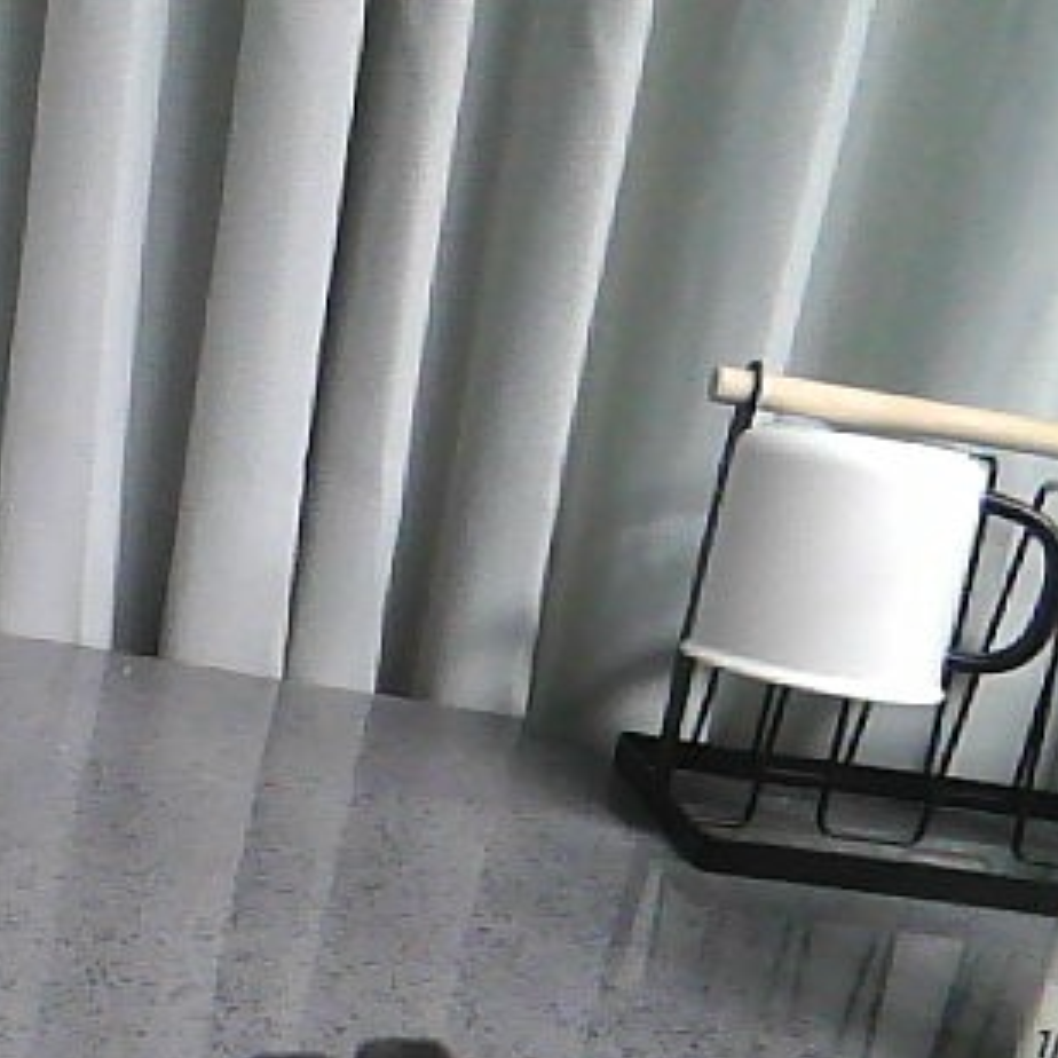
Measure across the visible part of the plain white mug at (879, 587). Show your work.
Real size ≈ 9.0 cm
Endpoints: (855, 700), (910, 445)
Size in pixels = √((910 − 855)² + (700 − 445)²) = 261 px
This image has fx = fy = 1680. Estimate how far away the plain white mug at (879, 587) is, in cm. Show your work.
Distance from the camera = focal length × real size ÷ size in pixels = 1680 × 9.0 ÷ 261 = 57.9 cm
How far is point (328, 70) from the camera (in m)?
0.730
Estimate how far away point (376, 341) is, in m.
0.765
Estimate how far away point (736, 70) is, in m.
0.749
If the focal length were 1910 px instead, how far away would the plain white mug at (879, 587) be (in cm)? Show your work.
Distance from the camera = focal length × real size ÷ size in pixels = 1910 × 9.0 ÷ 261 = 65.9 cm
